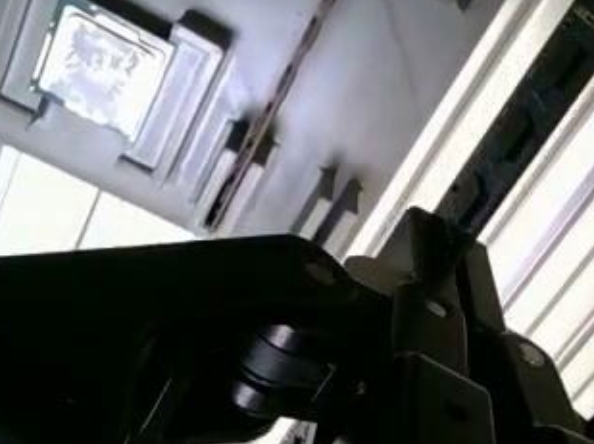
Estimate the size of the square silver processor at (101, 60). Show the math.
Real span: about 3.6 cm
Edge pixels: (75, 114), (122, 19)
Apparent span = sqrt((122 - 75)^2 + (114 - 19)^2) = 106 px
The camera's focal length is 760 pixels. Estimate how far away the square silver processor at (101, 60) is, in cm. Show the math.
Distance = focal length * real span / apparent span = 760 * 3.6 / 106 = 25.8 cm
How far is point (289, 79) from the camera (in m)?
0.26
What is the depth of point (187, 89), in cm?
25.6
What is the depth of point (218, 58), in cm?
25.1
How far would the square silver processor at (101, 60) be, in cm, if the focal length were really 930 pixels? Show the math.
Distance = focal length * real span / apparent span = 930 * 3.6 / 106 = 31.6 cm
